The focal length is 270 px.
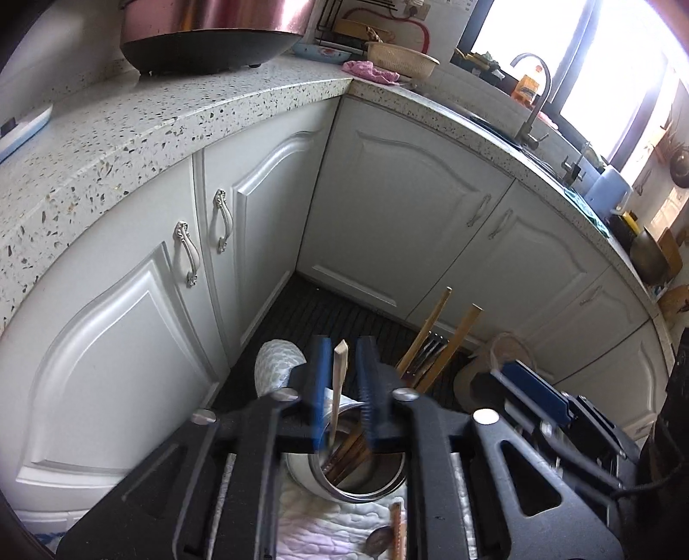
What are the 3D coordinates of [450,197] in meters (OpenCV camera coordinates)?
(0.274, -0.213, 0.601)

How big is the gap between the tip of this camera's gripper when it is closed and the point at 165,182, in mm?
214

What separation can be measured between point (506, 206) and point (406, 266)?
1.180 feet

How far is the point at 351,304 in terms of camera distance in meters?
1.036

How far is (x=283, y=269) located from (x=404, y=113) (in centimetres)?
58.1

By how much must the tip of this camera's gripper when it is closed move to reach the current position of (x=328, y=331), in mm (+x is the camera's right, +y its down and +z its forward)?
(-42, 140, 809)

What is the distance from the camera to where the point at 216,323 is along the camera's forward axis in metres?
0.465

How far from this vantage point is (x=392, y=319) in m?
1.022

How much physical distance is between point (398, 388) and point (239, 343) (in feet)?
2.297

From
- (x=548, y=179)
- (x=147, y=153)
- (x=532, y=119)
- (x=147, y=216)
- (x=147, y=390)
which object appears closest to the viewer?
(x=147, y=153)

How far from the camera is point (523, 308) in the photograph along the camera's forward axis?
0.746 meters

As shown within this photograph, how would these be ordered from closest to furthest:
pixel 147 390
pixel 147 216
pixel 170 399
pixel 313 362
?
pixel 313 362 < pixel 147 216 < pixel 147 390 < pixel 170 399

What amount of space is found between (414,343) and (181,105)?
274mm

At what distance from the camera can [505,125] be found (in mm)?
799

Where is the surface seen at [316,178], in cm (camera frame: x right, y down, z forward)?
(-6.8, -28.9, 70.2)

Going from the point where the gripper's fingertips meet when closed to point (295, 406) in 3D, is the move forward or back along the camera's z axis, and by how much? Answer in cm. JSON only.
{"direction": "back", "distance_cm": 5.8}

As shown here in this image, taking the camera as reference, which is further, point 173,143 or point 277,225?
point 277,225

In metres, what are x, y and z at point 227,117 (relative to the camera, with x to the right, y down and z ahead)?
(-0.108, -0.157, 0.201)

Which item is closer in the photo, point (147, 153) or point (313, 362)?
point (313, 362)

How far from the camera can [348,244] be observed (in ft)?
2.725

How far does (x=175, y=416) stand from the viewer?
39.7 cm

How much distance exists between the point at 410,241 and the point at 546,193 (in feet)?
1.347

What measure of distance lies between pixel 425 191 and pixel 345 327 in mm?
564

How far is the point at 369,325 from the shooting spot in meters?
1.006

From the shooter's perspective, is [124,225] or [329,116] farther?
[329,116]

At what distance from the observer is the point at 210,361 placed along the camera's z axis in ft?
1.661

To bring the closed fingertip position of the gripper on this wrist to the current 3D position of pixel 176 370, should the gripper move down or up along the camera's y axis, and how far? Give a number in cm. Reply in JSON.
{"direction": "down", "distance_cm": 11.1}
